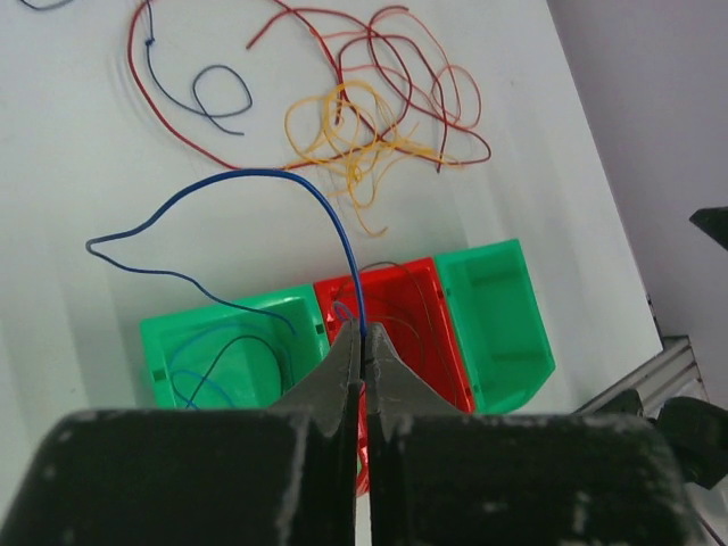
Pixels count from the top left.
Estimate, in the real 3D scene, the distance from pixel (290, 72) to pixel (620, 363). Approx. 601 millimeters.
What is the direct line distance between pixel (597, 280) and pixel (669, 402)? Approx. 203 millimeters.
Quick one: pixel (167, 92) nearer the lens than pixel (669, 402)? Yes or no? Yes.
